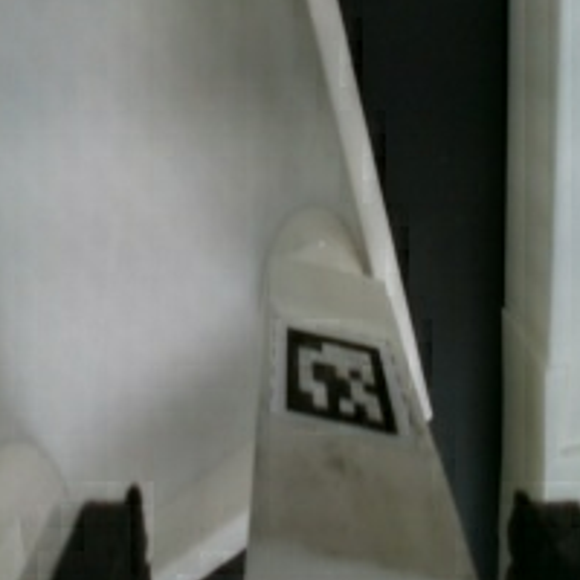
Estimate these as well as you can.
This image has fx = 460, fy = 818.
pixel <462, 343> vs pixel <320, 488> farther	pixel <462, 343>
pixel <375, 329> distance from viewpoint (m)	0.102
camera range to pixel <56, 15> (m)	0.140
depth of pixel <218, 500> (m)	0.162
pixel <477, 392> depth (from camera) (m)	0.163
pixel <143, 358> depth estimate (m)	0.159
